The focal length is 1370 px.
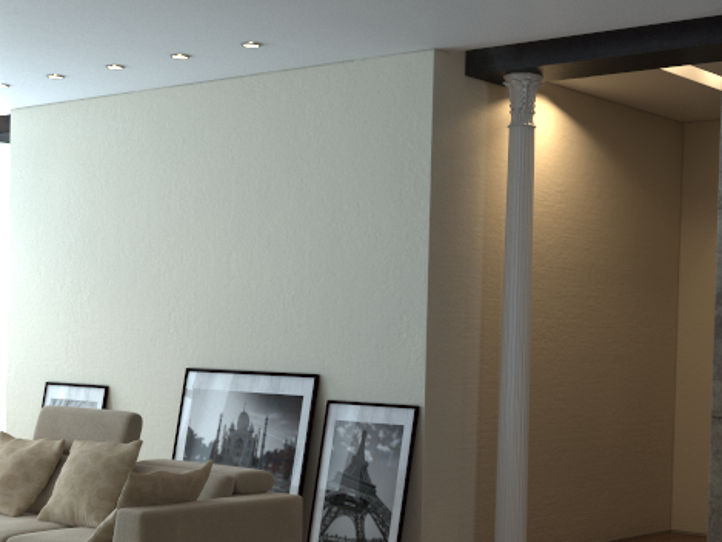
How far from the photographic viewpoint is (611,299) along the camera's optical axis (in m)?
9.21

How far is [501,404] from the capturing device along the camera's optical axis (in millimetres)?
7839

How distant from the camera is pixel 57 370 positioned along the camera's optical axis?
993 centimetres

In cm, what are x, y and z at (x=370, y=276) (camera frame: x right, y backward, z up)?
(6, -801, -3)

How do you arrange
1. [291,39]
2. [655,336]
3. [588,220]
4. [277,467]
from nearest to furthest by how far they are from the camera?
[291,39], [277,467], [588,220], [655,336]

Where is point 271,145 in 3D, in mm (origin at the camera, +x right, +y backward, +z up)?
(-549, -8604, 771)

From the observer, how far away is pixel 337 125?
27.0ft

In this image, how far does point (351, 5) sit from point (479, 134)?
1.52 metres

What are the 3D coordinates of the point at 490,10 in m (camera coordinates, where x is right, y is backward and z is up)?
(0.64, -6.85, 1.28)

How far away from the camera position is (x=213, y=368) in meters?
8.86

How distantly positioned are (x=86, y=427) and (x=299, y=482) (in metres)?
1.43

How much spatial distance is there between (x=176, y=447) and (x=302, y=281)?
1.47 m

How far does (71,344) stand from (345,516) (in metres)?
2.94

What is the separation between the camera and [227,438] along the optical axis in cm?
861

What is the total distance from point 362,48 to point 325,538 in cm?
282

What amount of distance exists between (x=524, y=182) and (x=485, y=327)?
90 centimetres

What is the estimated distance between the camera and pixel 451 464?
786 centimetres

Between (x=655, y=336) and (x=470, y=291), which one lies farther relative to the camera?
(x=655, y=336)

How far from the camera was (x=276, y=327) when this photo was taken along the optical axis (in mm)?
8493

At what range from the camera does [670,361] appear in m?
9.82

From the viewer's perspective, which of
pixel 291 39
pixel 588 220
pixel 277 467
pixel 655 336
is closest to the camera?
pixel 291 39

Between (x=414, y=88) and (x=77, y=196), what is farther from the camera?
(x=77, y=196)
